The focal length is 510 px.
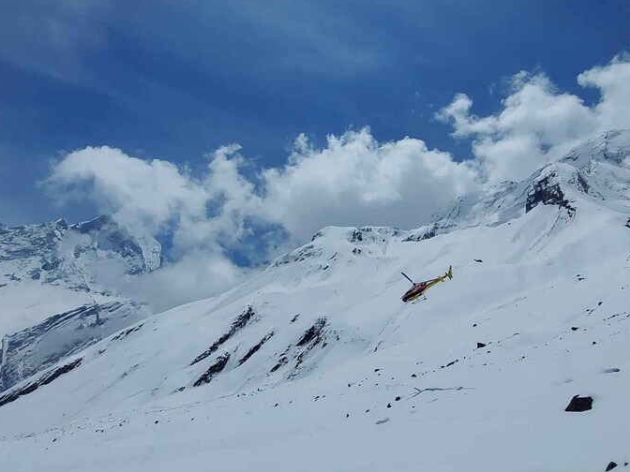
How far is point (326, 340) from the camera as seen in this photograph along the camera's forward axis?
245ft

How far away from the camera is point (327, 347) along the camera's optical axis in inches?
2854

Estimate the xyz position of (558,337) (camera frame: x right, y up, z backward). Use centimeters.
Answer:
(1155, -483, -2379)

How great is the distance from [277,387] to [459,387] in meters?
22.7

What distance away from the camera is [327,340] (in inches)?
2928

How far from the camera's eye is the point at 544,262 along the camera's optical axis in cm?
6839

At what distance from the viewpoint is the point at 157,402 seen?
252ft

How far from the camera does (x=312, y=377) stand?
4090 centimetres

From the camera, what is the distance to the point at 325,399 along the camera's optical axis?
26572 millimetres

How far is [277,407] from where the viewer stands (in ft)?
88.6

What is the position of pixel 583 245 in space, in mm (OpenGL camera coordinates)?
(36230, -1337, -67325)

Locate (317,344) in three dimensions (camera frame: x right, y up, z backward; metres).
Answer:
(0.44, -16.18, -76.64)

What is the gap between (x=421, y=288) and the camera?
54042 mm
